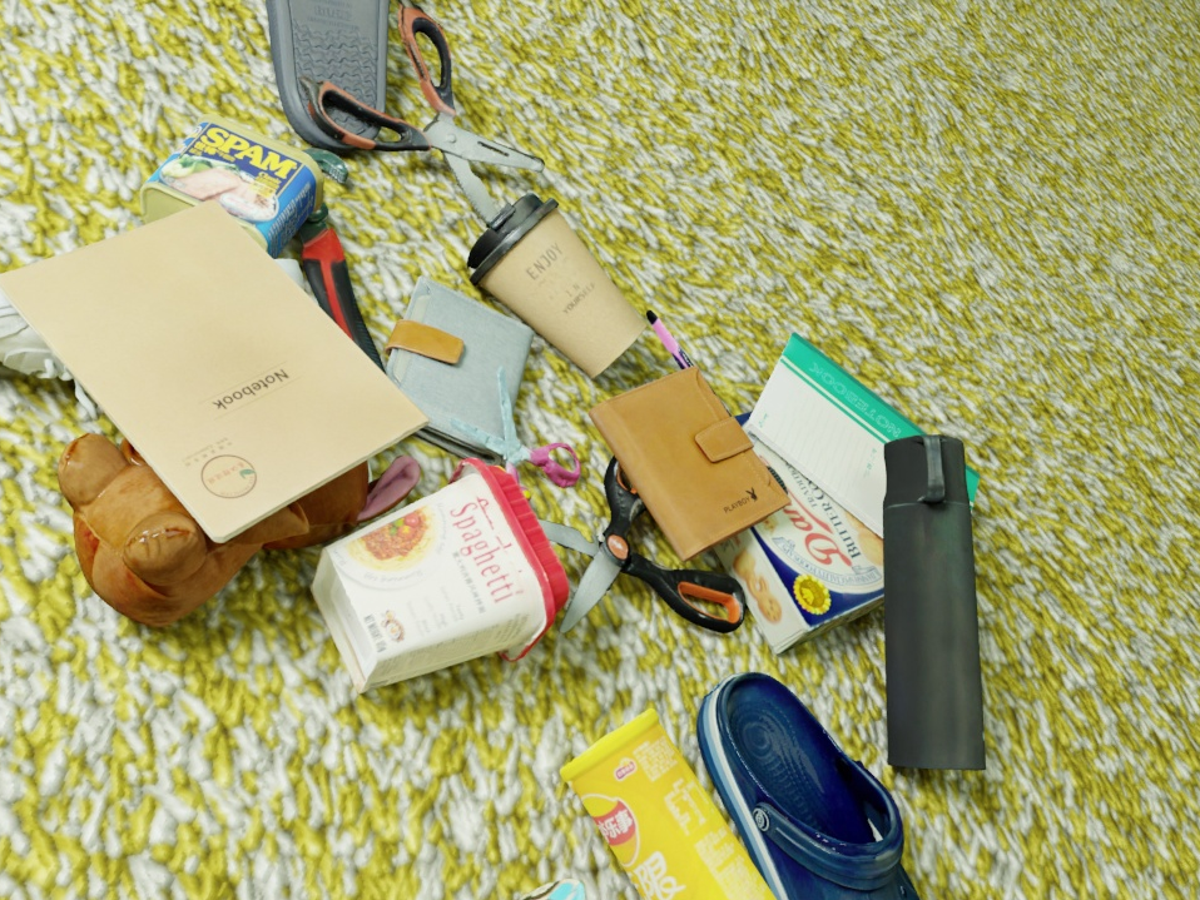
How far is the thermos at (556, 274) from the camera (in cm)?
90.3
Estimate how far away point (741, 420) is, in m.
0.895
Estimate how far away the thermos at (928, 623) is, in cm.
84.7
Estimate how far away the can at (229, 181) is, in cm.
81.0
